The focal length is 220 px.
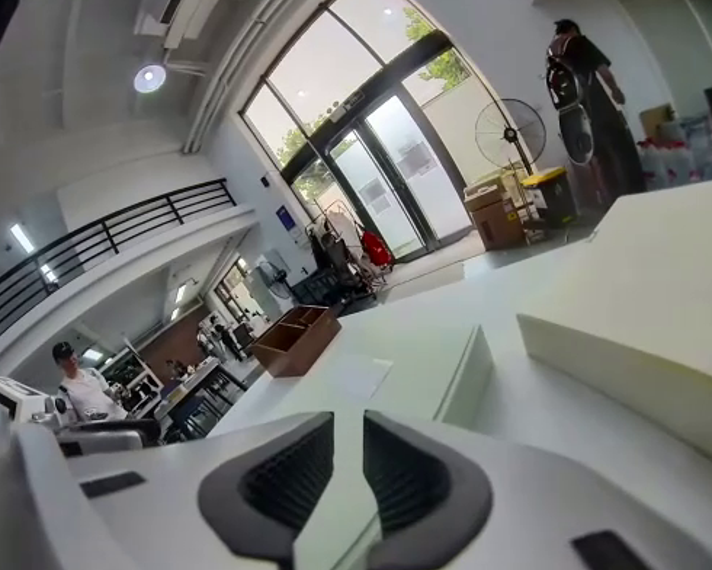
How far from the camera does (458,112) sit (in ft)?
7.598

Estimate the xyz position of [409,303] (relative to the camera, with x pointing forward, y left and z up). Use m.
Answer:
(0.507, -0.126, -0.042)

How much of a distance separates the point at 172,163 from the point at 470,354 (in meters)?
5.620

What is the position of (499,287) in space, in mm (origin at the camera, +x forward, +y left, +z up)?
(349, -253, -1)

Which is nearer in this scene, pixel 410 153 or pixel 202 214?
pixel 410 153

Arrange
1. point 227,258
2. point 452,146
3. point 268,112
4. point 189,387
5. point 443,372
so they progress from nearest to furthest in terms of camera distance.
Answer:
point 443,372, point 189,387, point 452,146, point 268,112, point 227,258

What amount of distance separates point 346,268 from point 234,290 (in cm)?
436.2

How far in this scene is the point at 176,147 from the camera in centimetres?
342.8

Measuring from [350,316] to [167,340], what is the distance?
23.073ft

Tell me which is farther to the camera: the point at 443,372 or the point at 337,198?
the point at 337,198

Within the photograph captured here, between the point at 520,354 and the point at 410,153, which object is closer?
the point at 520,354

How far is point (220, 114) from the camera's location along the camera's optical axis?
11.082 ft

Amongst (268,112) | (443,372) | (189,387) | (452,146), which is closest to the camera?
(443,372)

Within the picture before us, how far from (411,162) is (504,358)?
10.924 feet

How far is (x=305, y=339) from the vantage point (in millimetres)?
506

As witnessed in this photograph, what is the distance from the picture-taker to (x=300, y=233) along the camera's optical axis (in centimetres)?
399.1

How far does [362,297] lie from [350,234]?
3.259 ft

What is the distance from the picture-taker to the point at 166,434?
2.062 m

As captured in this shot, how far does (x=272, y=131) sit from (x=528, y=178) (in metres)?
4.132

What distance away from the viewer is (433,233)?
3248mm

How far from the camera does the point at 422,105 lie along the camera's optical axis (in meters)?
2.458

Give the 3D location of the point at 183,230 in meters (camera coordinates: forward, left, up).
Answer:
(3.008, 2.843, 0.952)

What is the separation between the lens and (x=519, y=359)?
20.4cm
